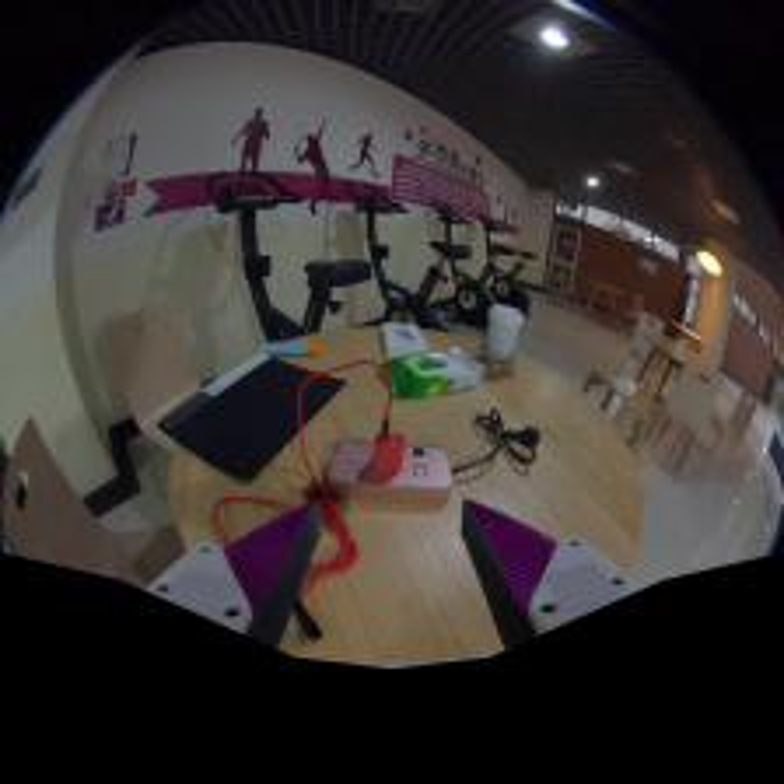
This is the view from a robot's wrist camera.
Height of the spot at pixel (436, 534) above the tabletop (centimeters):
0.0
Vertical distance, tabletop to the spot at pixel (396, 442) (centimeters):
7.5
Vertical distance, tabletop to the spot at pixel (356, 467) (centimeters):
3.2
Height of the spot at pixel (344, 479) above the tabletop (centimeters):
3.1
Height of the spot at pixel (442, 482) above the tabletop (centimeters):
3.1
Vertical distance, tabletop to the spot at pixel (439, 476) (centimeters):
3.2
